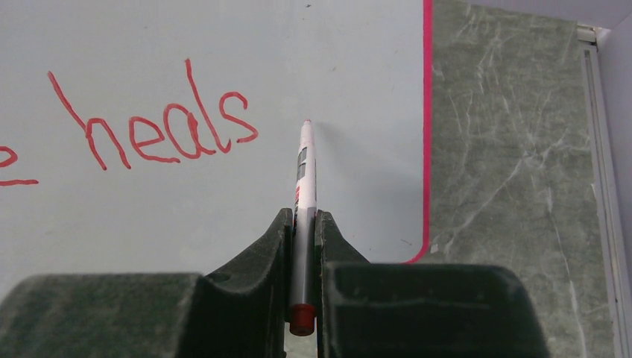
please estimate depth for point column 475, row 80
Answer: About 44.6cm
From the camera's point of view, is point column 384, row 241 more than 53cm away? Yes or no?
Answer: No
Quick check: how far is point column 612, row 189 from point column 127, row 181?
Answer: About 54.9cm
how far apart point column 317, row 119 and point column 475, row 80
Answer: About 32.5cm
